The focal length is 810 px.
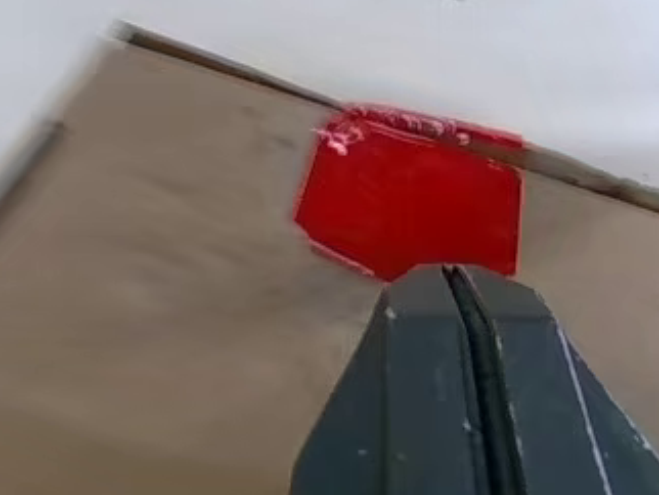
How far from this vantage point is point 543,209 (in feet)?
0.564

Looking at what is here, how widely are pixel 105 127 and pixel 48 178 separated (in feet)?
0.054

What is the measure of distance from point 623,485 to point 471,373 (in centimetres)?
1.5

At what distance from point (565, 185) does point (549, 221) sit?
0.48 inches

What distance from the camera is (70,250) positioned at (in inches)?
5.62

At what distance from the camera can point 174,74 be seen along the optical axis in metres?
0.174

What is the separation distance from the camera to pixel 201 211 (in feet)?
0.501

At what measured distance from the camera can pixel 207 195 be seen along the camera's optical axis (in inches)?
6.13

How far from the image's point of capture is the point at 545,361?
0.069 meters

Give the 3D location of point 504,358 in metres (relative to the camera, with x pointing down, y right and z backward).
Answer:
(0.009, 0.015, -0.068)

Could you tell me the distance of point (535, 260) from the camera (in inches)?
6.43

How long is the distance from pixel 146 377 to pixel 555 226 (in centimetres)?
9.0

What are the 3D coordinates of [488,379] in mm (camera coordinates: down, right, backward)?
(11, 13, -68)

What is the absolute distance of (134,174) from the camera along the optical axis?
6.13 inches

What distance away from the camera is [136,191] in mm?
154

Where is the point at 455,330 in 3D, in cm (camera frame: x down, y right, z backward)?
(0.7, 1.1, -7.3)
